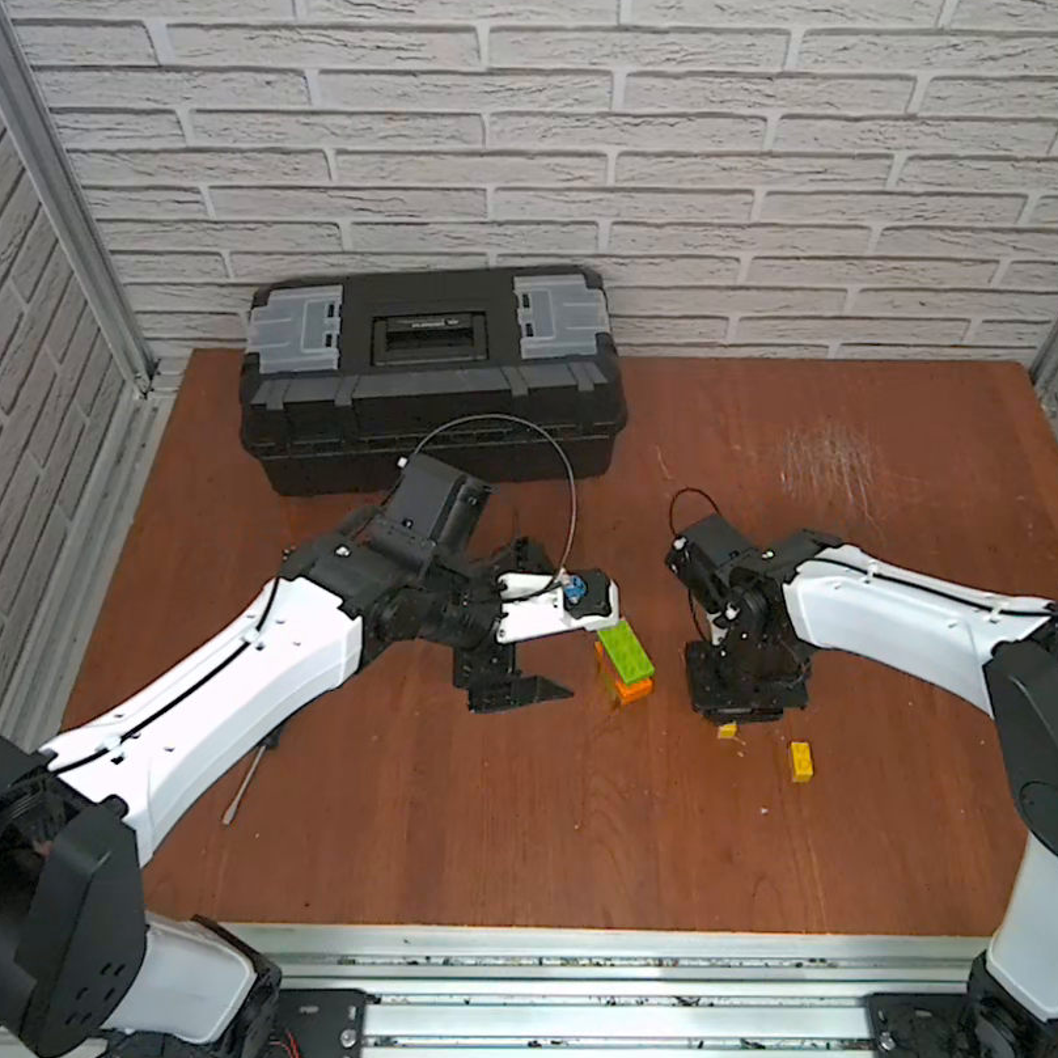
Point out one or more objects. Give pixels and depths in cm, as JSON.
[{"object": "black plastic toolbox", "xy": [472, 373], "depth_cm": 98.3}]
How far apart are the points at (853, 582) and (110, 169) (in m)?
0.894
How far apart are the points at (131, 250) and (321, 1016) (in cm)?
84.9
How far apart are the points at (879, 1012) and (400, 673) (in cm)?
51.5
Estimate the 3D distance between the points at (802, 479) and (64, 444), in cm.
86.0
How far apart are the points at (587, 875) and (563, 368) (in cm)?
48.8
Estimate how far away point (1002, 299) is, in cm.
119.0
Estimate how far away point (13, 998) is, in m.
0.423
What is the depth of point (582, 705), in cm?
94.3
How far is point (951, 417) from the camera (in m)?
1.202
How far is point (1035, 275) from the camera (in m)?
1.158
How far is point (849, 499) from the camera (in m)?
1.109
